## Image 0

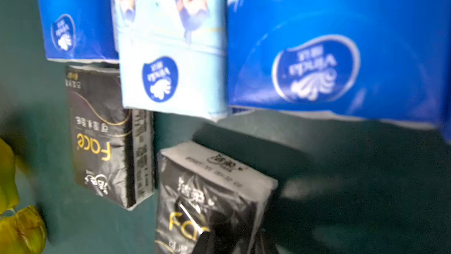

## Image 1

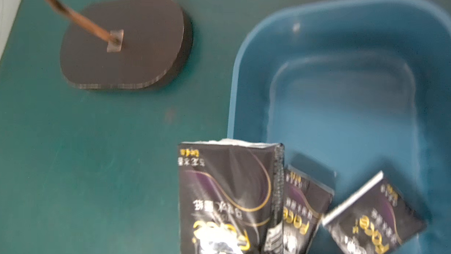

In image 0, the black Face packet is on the left.
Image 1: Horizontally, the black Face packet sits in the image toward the right.
